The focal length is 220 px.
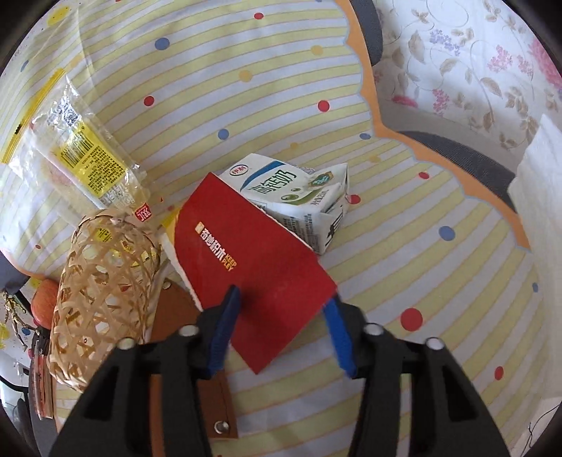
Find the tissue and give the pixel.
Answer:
(536, 196)

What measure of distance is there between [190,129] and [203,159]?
0.03 meters

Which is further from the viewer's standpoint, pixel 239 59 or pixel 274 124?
pixel 274 124

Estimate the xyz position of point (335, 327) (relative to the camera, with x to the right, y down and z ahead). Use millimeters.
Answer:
(24, 40, 87)

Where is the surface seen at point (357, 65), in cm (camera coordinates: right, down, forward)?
(9.5, -21.1, 19.2)

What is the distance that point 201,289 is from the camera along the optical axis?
0.440 feet

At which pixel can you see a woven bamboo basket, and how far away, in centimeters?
(101, 292), 9.4 centimeters

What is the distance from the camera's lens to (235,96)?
6.97 inches

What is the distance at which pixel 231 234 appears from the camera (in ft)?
0.44

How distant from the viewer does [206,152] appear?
195 mm

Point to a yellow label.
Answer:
(80, 158)

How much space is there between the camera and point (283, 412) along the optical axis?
0.09 meters

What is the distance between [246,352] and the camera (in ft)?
0.36

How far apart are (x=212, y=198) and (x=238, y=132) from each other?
8.9cm

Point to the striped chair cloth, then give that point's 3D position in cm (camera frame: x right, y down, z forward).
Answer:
[439,281], at (10.5, 3.0, 11.3)

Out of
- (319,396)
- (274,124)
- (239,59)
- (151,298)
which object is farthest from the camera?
(274,124)

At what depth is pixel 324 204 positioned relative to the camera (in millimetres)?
132

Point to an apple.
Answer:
(44,302)

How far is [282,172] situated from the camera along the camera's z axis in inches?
6.94

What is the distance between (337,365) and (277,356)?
3.4cm

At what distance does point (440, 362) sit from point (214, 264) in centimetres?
13.0

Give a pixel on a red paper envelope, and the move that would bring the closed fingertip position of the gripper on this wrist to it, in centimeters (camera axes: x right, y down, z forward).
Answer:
(253,267), offset (-1.5, -1.8, -1.2)

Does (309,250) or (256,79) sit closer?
(309,250)
